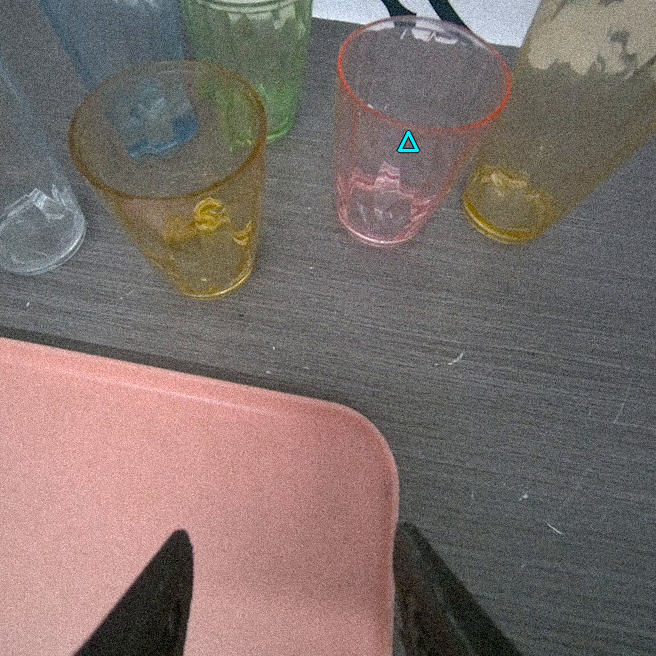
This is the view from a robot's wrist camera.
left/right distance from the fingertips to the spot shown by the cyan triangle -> right by 5.4 cm
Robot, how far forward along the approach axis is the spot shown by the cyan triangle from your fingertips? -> 12.5 cm
